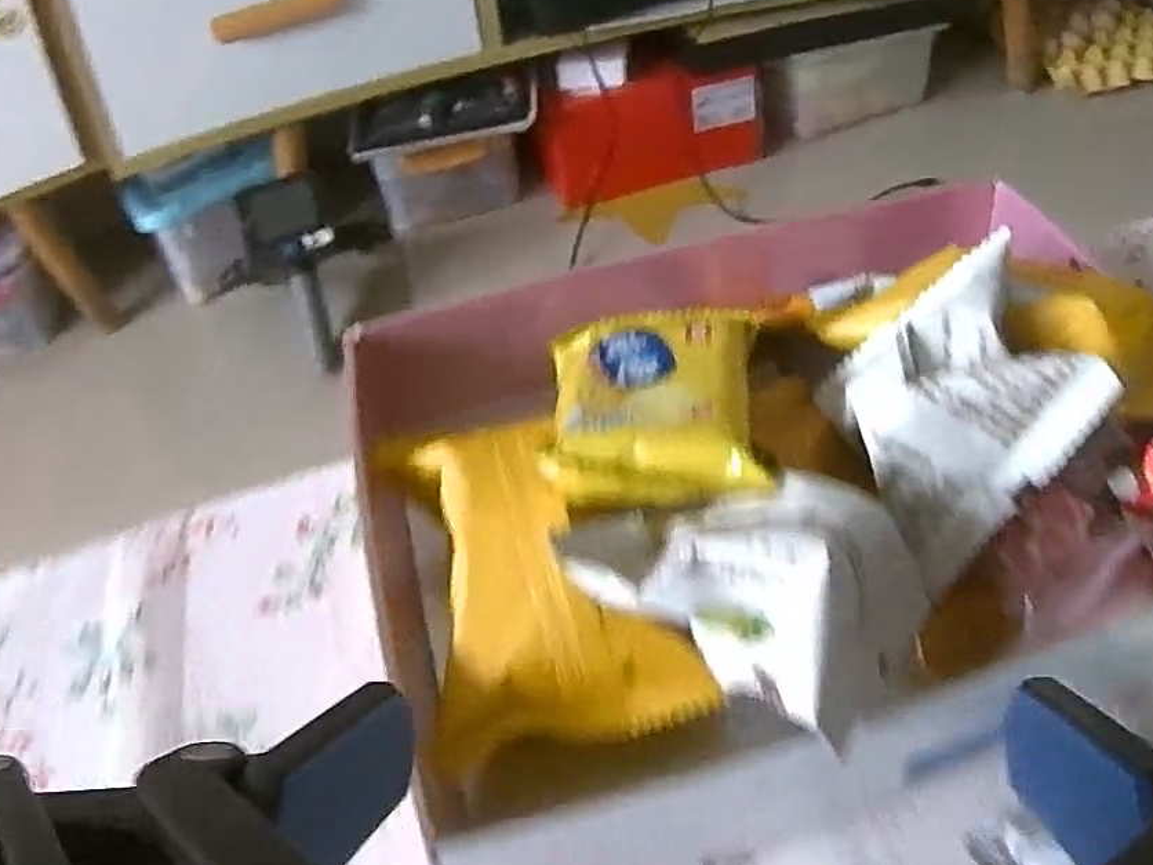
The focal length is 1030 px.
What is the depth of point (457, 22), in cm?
87.7
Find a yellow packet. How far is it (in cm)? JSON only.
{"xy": [653, 393], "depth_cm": 27.2}
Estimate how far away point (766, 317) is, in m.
0.341
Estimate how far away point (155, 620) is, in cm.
30.5
